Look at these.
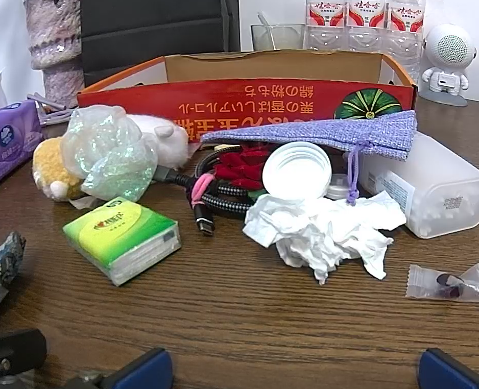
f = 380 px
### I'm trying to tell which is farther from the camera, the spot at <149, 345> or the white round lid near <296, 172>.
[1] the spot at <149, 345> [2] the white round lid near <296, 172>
2

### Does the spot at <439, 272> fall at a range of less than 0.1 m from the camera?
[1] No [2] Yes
1

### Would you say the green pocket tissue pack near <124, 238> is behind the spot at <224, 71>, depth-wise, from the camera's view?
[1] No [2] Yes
1

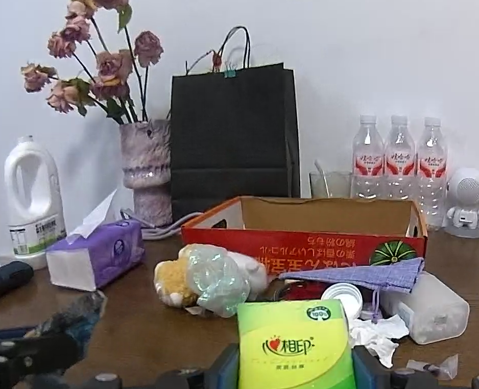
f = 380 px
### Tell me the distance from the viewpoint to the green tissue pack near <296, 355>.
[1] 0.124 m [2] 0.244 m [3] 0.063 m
1

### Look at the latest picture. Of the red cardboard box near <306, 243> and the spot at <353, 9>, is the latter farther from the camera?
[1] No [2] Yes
2

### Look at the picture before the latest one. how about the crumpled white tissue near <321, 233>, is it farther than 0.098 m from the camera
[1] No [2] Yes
2

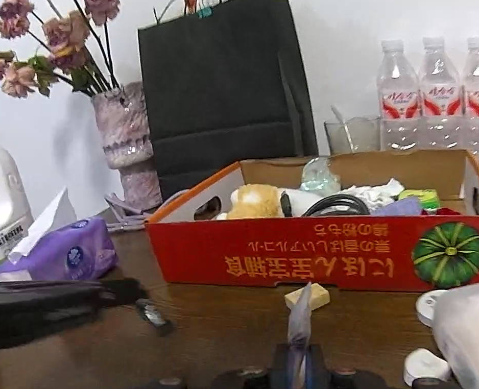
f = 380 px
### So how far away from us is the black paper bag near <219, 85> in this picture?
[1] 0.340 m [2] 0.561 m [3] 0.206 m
2

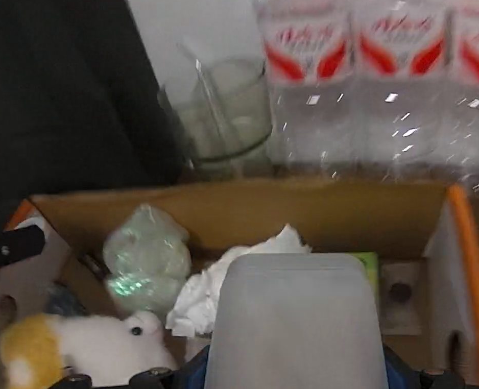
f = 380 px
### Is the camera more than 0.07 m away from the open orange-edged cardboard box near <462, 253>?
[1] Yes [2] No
1

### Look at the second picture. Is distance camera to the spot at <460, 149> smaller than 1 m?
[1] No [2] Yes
2

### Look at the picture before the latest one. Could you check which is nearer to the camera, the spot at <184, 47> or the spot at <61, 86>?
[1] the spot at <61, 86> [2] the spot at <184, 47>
2

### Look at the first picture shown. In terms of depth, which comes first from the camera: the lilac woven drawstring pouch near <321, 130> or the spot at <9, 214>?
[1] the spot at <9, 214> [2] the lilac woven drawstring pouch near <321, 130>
2

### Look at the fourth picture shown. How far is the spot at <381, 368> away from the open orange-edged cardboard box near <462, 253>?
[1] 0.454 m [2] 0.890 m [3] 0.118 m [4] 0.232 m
3

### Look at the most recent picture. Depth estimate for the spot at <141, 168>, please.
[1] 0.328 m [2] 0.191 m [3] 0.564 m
1

